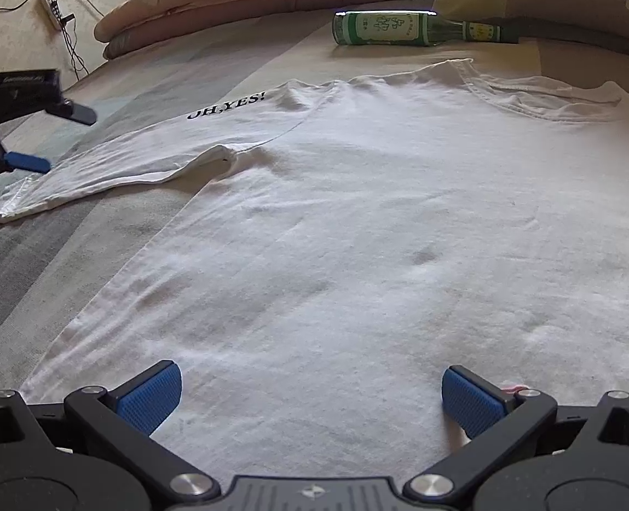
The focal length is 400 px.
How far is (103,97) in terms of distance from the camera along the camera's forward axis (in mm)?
694

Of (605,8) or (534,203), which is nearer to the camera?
(534,203)

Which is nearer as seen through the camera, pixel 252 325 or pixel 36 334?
pixel 252 325

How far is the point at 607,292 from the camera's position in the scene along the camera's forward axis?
15.7cm

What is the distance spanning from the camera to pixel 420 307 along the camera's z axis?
0.182 m

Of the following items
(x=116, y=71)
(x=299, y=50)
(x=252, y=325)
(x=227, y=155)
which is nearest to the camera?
(x=252, y=325)

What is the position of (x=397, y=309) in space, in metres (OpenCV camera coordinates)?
(0.038, 0.025, 0.184)

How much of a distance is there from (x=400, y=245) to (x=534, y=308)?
79 millimetres

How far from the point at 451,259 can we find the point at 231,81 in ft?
1.396

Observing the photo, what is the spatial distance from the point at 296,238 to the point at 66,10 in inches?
79.18

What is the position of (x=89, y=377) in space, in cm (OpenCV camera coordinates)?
(-12.6, 6.7, 19.5)

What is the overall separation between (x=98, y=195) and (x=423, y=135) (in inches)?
11.75

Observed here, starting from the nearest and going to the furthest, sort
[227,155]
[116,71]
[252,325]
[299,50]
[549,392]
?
[549,392], [252,325], [227,155], [299,50], [116,71]

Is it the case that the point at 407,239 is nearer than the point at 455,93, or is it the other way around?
the point at 407,239

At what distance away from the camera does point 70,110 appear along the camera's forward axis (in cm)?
29.4

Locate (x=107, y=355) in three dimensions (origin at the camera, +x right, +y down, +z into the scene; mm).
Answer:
(-117, 55, 204)

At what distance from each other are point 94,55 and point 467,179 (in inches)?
79.94

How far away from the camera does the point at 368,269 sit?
207 mm

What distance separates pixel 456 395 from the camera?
0.122m

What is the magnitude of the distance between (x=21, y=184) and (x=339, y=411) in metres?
0.566

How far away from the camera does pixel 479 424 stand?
0.104 m

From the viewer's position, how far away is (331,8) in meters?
0.770

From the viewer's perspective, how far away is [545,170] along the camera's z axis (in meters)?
0.230
